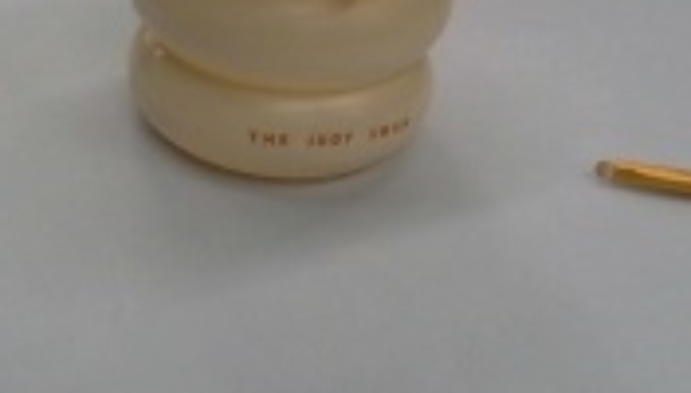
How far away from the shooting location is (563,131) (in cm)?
31.9

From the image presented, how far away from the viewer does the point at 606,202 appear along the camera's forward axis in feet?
0.941

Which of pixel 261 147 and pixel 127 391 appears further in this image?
pixel 261 147

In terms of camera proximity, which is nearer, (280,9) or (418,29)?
(280,9)

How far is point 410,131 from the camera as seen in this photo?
279 mm

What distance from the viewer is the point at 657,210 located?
0.288m

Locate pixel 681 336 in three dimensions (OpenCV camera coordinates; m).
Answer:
(0.087, 0.036, 0.242)

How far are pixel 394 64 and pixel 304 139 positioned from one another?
0.035 m

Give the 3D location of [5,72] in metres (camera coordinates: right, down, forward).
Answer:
(-0.126, -0.046, 0.299)

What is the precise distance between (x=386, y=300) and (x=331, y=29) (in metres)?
0.075

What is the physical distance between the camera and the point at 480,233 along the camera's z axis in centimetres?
26.5

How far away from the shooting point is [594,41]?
382 millimetres

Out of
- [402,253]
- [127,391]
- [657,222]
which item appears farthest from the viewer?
[657,222]

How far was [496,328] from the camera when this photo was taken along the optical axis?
23.3 cm

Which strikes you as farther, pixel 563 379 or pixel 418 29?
pixel 418 29

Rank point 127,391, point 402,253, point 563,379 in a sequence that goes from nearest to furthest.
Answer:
point 127,391, point 563,379, point 402,253

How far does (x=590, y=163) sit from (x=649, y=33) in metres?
0.122

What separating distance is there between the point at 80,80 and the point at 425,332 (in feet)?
0.522

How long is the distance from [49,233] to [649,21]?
0.966 feet

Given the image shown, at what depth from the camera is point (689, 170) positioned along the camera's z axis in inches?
12.18

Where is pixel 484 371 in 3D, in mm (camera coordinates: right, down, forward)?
(33, 43, 221)

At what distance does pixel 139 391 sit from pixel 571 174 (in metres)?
0.166

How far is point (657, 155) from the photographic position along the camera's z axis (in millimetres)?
314
